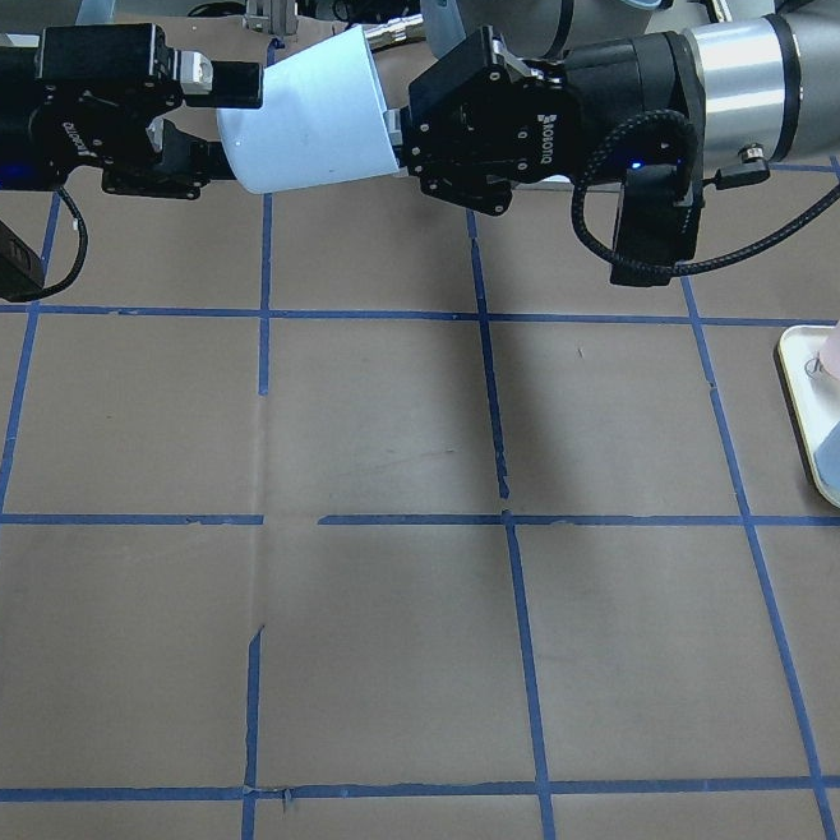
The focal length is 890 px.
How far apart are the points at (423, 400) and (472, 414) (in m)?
0.05
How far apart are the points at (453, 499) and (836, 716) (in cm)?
38.3
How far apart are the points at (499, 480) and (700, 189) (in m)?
0.50
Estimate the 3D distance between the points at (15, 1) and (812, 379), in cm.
93.0
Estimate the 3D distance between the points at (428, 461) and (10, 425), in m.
0.42
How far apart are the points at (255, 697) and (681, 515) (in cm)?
44.5
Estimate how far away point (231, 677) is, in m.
0.78
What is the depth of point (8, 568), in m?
0.82
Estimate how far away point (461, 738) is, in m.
0.76
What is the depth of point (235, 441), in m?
0.89
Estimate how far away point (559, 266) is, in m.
1.03
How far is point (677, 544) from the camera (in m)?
0.86
